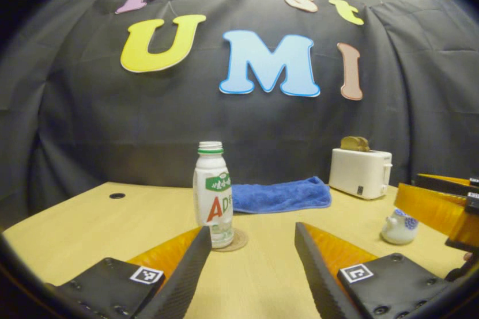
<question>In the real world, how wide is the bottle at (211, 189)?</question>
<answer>6.1 centimetres</answer>
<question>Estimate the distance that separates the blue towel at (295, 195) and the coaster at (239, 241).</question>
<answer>25.3 centimetres</answer>
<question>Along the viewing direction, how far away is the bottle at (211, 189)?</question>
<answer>26.9 centimetres</answer>
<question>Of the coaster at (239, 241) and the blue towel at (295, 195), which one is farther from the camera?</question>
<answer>the blue towel</answer>
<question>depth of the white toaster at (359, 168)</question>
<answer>53.4 centimetres</answer>
